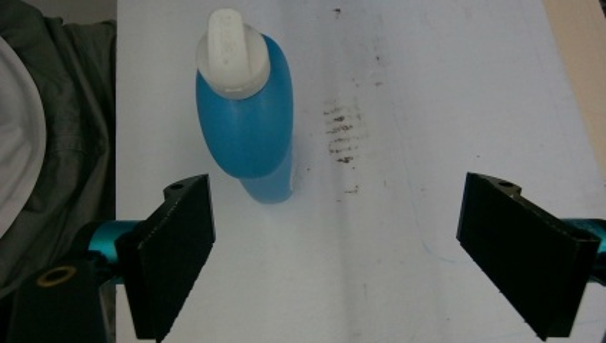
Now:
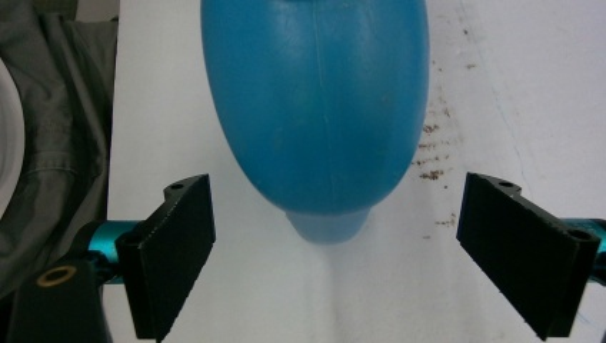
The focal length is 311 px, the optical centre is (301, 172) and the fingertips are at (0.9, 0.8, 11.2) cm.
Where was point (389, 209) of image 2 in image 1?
[315, 182]
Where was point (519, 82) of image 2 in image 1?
[410, 97]
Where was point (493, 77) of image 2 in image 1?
[393, 93]
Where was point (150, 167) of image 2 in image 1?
[148, 151]
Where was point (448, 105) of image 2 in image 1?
[360, 111]
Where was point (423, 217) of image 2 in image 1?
[337, 188]
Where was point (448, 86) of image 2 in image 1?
[361, 97]
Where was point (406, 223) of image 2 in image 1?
[326, 191]
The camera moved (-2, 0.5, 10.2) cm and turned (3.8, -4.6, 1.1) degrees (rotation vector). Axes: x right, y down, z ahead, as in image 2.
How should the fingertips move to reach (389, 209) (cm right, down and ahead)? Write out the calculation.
In image 1: (315, 182)
Lens distortion: small
Corrected for the turn = (315, 182) rotated by (-3.8, 4.6, -1.1) degrees = (341, 202)
Parallax in x = 341 - 389 = -48 px
Pixels from centre = 341 - 301 = 40 px
Depth = (focal length · move right - pixels from centre · move ahead) / parallax = (311 · (-2) - 40 · 10.2) / (-48) = (-622 - 408) / (-48) = -1030 / (-48) = 21.5 cm
Right of the camera = (x - centre x) · depth / focal length = (389 - 301) · 21.5 / 311 = 6.1 cm
Down from the camera = (y - centre y) · depth / focal length = (209 - 172) · 21.5 / 311 = 2.6 cm
Offset = (right, down, depth) - fingertips = (6.1, 2.6, 21.5) - (0.9, 0.8, 11.2) = (5.2, 1.8, 10.3) cm
If I closed now, would that point be between the fingertips? no
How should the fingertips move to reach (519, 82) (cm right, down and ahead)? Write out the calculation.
In image 1: (410, 97)
Lens distortion: small
Corrected for the turn = (410, 97) rotated by (-3.8, 4.6, -1.1) degrees = (436, 114)
Parallax in x = 436 - 519 = -83 px
Pixels from centre = 436 - 301 = 135 px
Depth = (focal length · move right - pixels from centre · move ahead) / parallax = (311 · (-2) - 135 · 10.2) / (-83) = (-622 - 1377) / (-83) = -1999 / (-83) = 24.1 cm
Right of the camera ≈ 17.1 cm
Down from the camera ≈ -7.1 cm
Offset = (right, down, depth) - fingertips = (17.1, -7.1, 24.1) - (0.9, 0.8, 11.2) = (16.2, -7.9, 12.9) cm
If I closed now, would that point be between the fingertips? no
